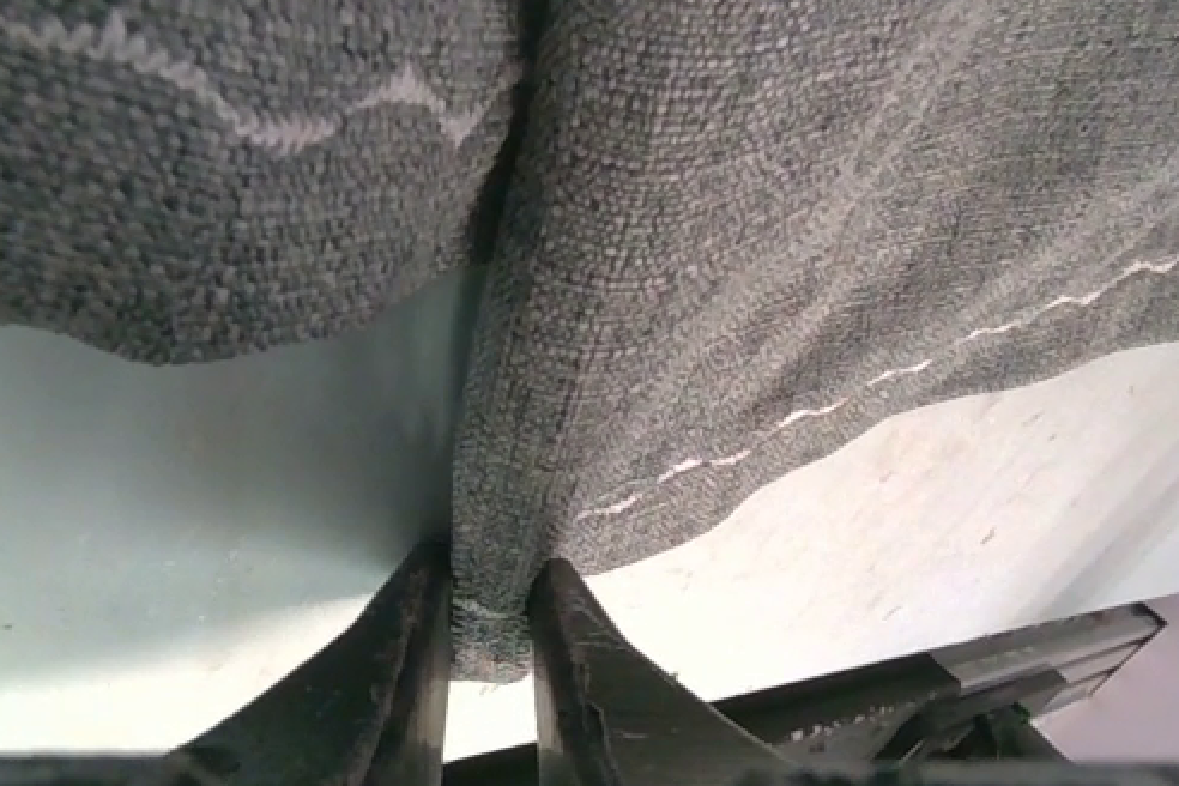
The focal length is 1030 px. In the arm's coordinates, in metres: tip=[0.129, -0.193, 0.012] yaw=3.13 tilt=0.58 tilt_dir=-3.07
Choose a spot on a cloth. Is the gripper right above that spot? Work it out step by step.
Cloth: pixel (859, 142)
Going straight down, the gripper lands at: (490, 580)
Offset right in the image ~ 0.047 m
Offset up in the image ~ 0.060 m
Image right, in the arm's axes = (cos(yaw), sin(yaw)) = (cos(3.13), sin(3.13)) = (-1.000, 0.012)
Image up, in the arm's axes = (-sin(yaw), cos(yaw)) = (-0.012, -1.000)
Move = offset right * image right + offset up * image up = 0.047 * (-1.000, 0.012) + 0.060 * (-0.012, -1.000) = (-0.048, -0.059) m
Goal = tip + move = (0.129, -0.193) + (-0.048, -0.059) = (0.081, -0.252) m
Distance to move = sqrt((-0.048)**2 + (-0.059)**2) = 0.076 m
Lined up (within 0.02 m)? 0.076 >= 0.02, so no
